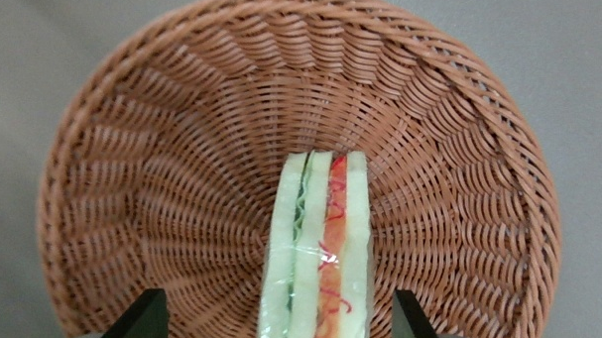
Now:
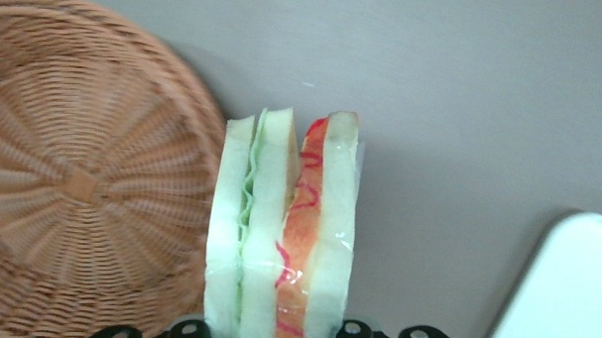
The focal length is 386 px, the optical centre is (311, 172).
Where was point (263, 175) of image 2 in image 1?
moved
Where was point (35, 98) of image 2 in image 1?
[287, 115]
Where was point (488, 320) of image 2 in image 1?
out of view
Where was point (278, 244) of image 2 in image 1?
moved
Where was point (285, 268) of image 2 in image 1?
moved
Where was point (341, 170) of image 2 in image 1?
moved
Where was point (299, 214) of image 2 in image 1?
moved
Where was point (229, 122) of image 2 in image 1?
moved
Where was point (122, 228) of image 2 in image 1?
hidden
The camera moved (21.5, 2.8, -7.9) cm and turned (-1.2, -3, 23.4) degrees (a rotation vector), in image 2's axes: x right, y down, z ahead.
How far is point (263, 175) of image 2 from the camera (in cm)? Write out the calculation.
Same point in image 1: it moved, so can't triangulate
Estimated depth ≈ 11.6 cm
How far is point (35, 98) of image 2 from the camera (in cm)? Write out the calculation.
Same point in image 1: (287, 115)
Lens distortion: small
Without the rotation = (287, 115) rotated by (1.2, 3, -23.4) degrees = (284, 117)
Disparity in x = 284 − 35 = 249 px
Pixels from centre = 284 − 311 = -27 px
Depth = (focal length × move right − pixels from centre × move ahead) / disparity = (386 × 21.5 − (-27) × (-7.9)) / 249 = (8299 − 213.3) / 249 = 8085.7 / 249 = 32.5 cm
